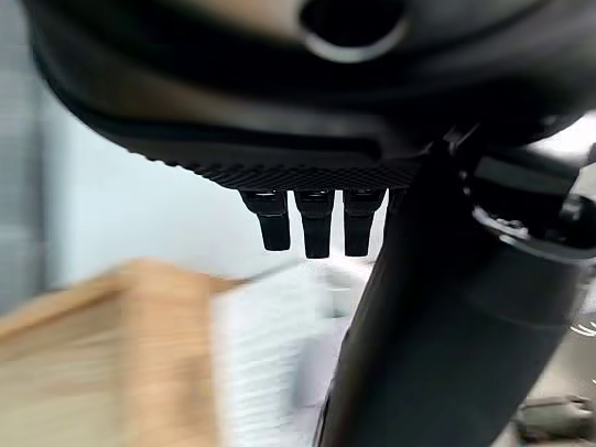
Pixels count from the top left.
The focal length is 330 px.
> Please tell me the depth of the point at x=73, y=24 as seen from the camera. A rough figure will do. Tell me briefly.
From the lens, the point at x=73, y=24 is about 5 centimeters away.
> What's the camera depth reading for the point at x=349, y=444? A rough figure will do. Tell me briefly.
Measured from the camera, the point at x=349, y=444 is 7 centimeters away.
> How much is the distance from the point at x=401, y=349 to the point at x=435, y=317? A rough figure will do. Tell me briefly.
The Euclidean distance from the point at x=401, y=349 to the point at x=435, y=317 measures 1 centimeter.
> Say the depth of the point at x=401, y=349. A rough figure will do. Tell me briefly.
The range from the camera to the point at x=401, y=349 is 6 centimeters.
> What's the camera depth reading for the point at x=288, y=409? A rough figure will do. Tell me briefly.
The point at x=288, y=409 has a depth from the camera of 31 centimeters.
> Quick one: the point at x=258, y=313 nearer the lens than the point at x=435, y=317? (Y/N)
N
